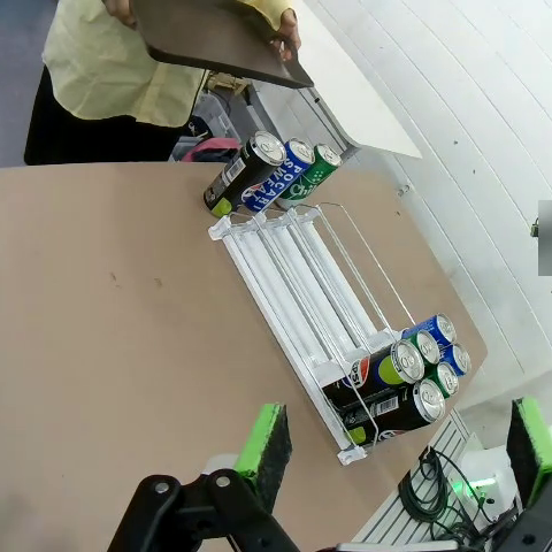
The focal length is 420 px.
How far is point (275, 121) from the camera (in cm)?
252.2
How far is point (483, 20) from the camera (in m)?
1.69
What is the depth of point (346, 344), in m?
0.66
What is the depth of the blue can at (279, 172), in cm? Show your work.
Real size: about 13.3 cm
Edges: (246, 206), (307, 145)
Size in pixels = sqrt((307 - 246)^2 + (206 - 145)^2) = 86 px
Distance = focal length * real size / size in pixels = 420 * 13.3 / 86 = 65.0 cm
